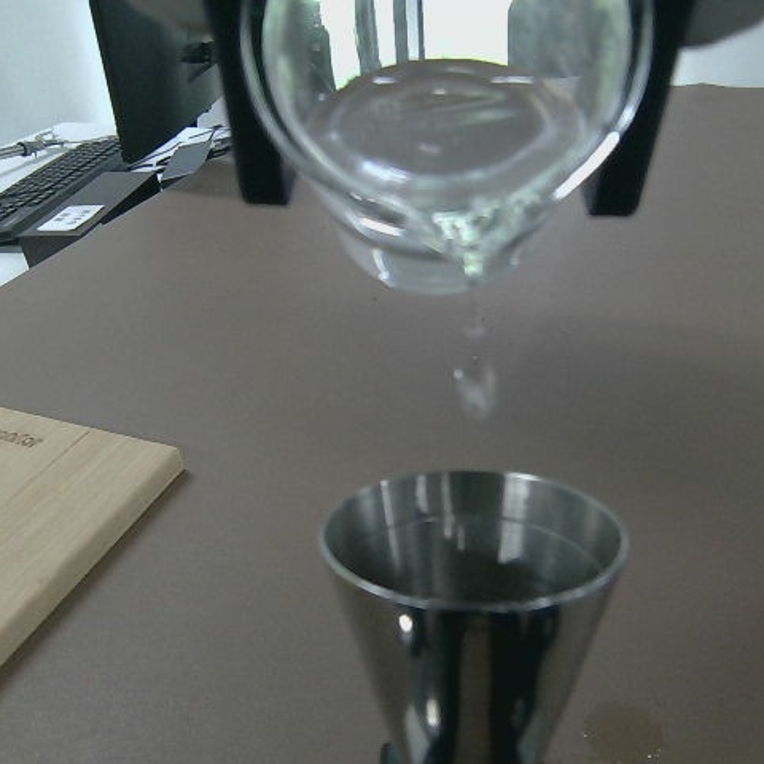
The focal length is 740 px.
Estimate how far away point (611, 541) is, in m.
0.125
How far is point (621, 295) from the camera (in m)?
0.598
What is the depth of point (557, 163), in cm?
9.7
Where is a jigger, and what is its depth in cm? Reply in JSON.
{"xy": [473, 591], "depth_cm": 14.4}
